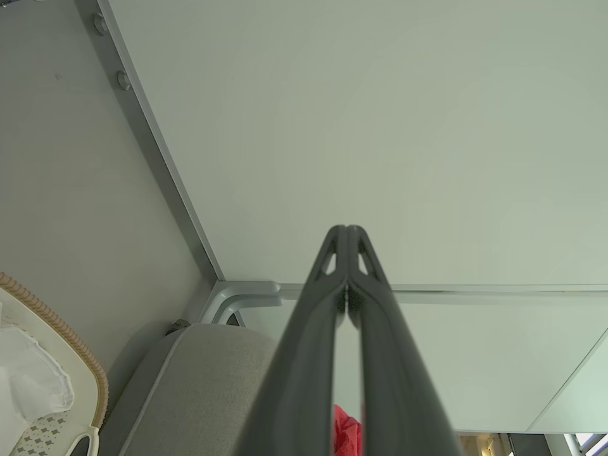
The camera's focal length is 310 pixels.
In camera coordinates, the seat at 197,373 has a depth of 585 millimeters.
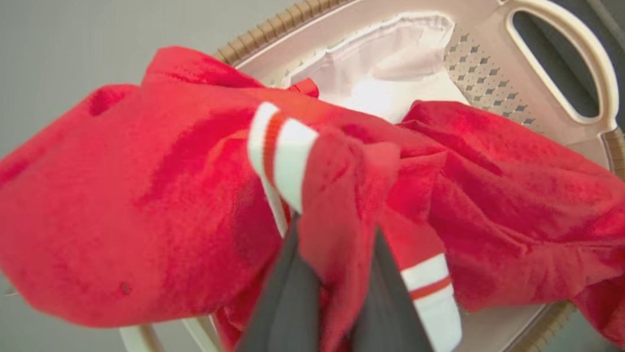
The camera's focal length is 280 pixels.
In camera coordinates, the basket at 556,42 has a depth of 293 millimeters.
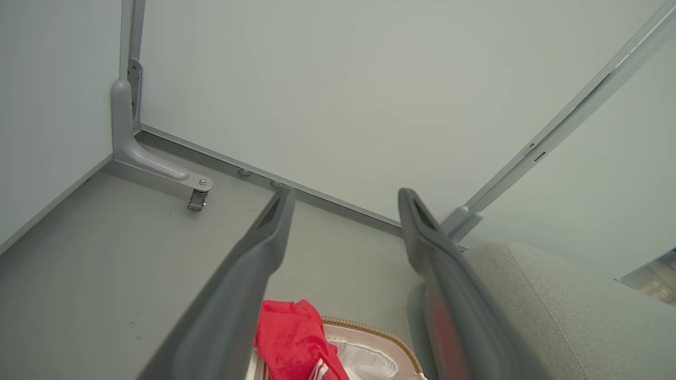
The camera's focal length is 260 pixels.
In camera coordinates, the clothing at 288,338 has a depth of 328 millimeters.
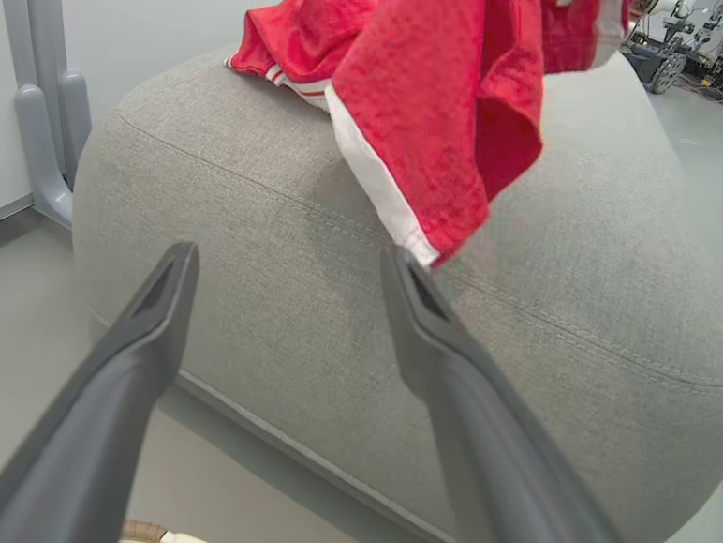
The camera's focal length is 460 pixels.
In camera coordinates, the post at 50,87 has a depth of 527 millimeters.
